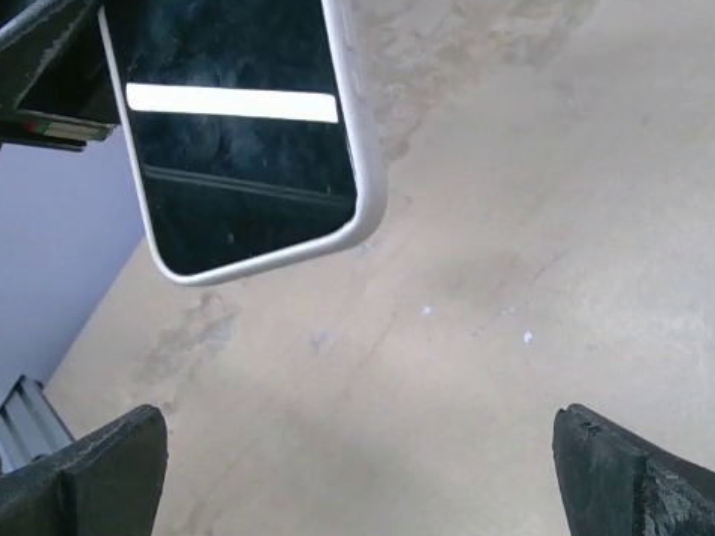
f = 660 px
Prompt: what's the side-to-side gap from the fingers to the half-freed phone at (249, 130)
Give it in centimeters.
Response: left 2.8

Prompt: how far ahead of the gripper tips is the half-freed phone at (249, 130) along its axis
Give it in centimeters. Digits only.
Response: 6.5

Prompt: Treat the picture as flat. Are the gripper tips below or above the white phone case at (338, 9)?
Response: below

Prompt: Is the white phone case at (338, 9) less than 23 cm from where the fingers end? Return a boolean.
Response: true

